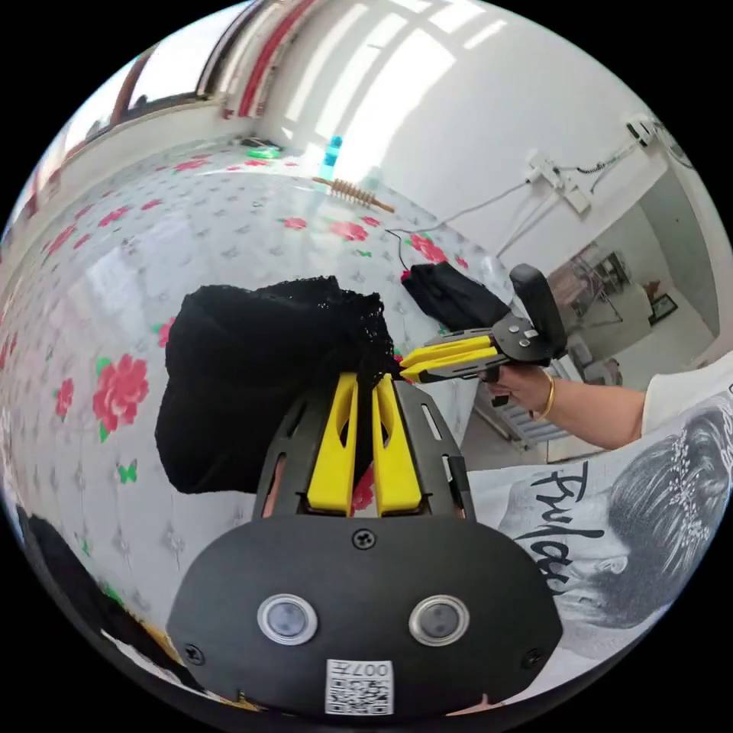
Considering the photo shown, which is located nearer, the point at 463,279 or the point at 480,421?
the point at 463,279

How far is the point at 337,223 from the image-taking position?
0.609 m

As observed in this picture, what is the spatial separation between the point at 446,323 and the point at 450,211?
2.277 ft

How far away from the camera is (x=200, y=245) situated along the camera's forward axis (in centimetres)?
37.4

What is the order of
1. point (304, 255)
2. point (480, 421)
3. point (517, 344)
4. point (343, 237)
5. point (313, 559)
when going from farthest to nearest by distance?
point (480, 421)
point (343, 237)
point (304, 255)
point (517, 344)
point (313, 559)

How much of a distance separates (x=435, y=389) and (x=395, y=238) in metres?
0.584

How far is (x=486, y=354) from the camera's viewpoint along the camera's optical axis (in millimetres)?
211

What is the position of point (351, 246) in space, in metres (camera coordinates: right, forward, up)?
(-0.051, 0.572, 0.376)

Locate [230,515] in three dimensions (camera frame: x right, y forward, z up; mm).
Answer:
(-196, 224, -201)

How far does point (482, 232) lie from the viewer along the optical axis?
0.795 m

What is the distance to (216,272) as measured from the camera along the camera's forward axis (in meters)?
0.367

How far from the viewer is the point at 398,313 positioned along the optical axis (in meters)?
0.517

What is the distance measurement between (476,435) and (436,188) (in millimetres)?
1500

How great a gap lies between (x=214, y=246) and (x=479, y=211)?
40.52 inches

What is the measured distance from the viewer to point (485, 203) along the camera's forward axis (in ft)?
2.258

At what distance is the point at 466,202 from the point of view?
72.8 cm

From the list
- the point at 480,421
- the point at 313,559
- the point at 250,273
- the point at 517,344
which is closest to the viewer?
the point at 313,559

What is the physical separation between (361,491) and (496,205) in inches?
45.03

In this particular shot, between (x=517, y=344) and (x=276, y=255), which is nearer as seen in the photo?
(x=517, y=344)

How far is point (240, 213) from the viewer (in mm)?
466

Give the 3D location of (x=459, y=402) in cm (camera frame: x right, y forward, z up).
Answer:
(21.2, 47.5, -6.7)

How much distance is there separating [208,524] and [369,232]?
0.859 metres

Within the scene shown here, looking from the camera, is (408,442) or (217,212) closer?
(408,442)
